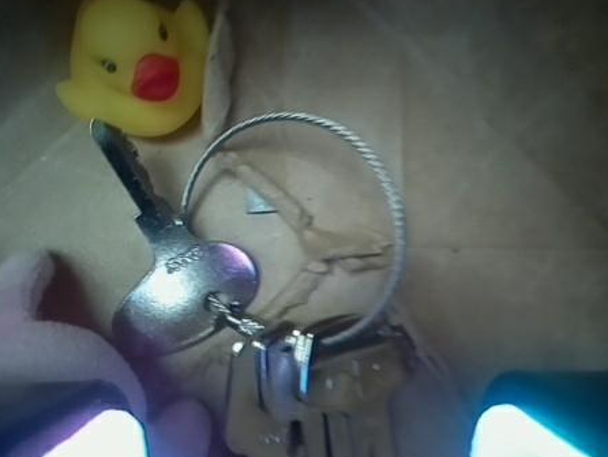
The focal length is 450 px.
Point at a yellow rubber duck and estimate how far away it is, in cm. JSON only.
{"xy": [138, 53], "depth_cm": 8.6}
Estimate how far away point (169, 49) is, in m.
0.089
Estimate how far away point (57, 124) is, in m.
0.106
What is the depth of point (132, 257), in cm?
10.4
